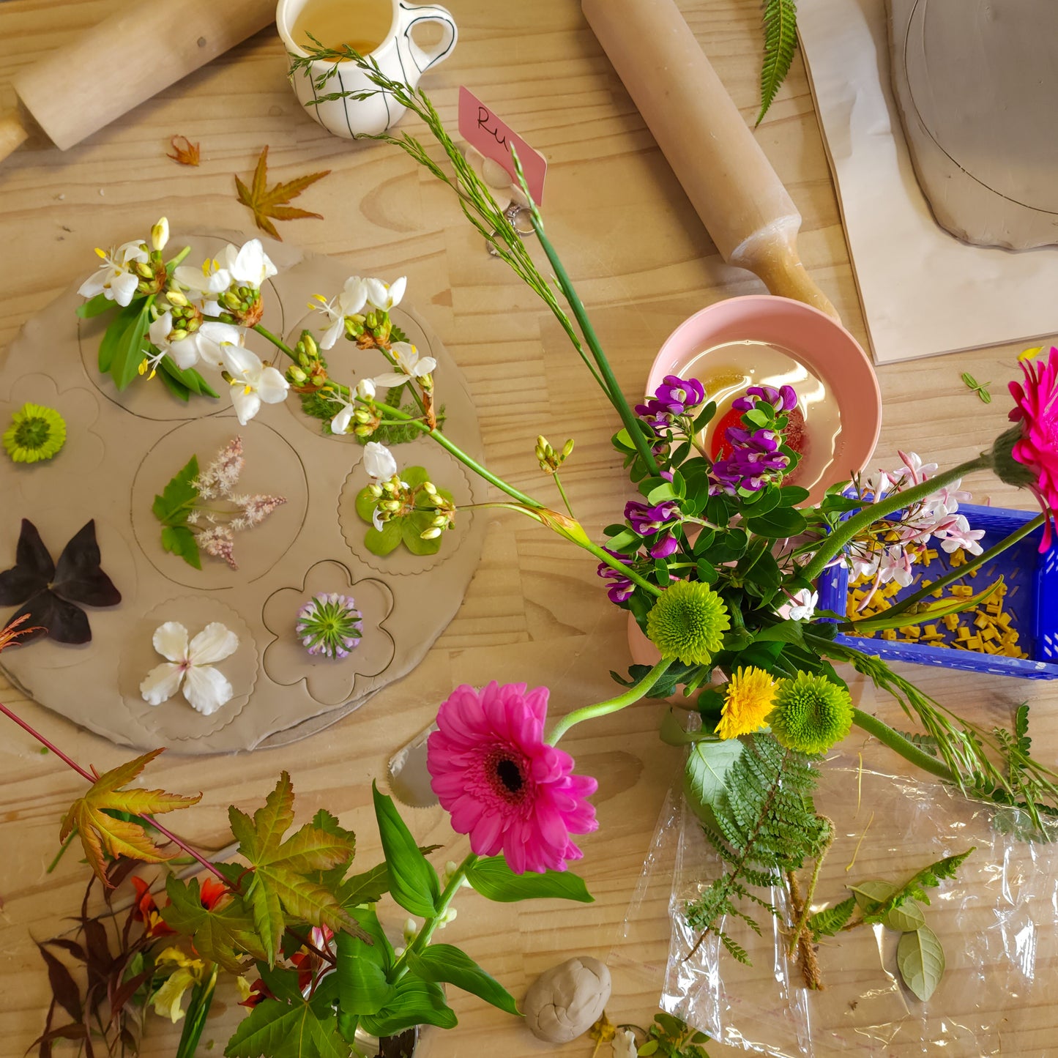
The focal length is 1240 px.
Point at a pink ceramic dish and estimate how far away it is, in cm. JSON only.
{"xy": [807, 349], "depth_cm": 83.6}
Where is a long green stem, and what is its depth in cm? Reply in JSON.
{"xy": [594, 347], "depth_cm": 59.9}
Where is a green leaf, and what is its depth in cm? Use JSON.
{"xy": [290, 869], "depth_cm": 62.0}
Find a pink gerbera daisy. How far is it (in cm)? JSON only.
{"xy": [509, 777], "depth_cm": 55.1}
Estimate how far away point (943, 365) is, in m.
0.89
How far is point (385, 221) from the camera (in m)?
0.91
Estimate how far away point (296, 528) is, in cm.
85.2
